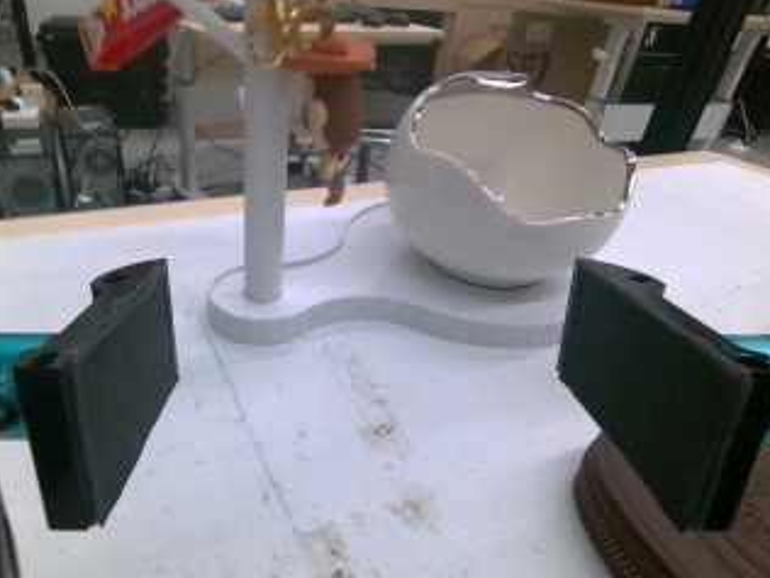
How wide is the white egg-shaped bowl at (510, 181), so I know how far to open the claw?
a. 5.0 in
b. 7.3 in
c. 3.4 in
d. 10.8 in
a
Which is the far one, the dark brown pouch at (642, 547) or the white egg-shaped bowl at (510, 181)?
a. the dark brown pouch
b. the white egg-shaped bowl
b
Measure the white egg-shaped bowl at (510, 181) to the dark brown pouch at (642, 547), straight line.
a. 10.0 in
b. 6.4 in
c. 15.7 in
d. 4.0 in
a
